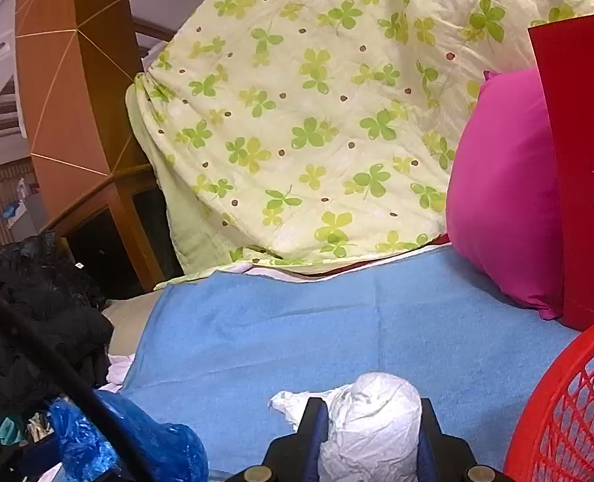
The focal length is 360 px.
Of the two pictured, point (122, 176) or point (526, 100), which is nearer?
point (526, 100)

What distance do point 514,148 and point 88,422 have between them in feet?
1.66

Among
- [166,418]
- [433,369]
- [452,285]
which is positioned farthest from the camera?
[452,285]

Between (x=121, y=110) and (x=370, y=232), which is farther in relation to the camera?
(x=121, y=110)

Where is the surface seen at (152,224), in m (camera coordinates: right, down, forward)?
(-0.494, -0.073, 1.152)

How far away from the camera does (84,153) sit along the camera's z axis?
39.96 inches

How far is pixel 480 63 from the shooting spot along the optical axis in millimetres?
626

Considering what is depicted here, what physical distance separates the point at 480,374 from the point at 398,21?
0.94m

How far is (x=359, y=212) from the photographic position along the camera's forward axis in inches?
35.80

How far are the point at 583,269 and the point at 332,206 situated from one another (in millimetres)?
707

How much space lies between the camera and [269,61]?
1013 mm

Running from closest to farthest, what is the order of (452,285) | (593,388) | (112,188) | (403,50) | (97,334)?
(593,388) → (452,285) → (97,334) → (403,50) → (112,188)

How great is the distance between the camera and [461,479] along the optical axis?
0.06 m

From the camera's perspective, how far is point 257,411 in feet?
1.32

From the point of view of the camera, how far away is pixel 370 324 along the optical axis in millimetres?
500

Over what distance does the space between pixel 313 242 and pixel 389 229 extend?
19.3 cm

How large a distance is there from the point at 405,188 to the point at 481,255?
1.485 feet

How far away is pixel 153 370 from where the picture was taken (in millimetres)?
634

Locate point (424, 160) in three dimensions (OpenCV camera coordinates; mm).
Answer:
(333, -228, 909)

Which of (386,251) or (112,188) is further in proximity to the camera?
(112,188)

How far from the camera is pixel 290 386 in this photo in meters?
0.42

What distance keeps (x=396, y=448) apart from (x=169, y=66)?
1332 millimetres

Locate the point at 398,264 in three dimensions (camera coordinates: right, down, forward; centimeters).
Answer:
(20.7, 4.5, 70.6)
